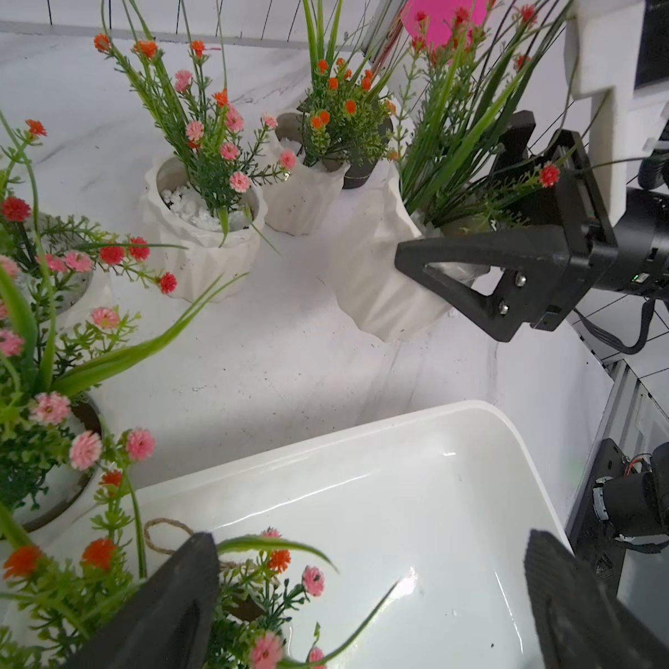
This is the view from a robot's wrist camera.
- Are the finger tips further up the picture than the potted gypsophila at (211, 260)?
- No.
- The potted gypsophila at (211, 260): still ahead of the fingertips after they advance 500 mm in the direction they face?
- no
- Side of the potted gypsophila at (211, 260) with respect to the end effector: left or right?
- The answer is left.
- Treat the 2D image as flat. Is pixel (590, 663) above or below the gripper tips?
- In the 2D image, pixel (590, 663) is below the gripper tips.
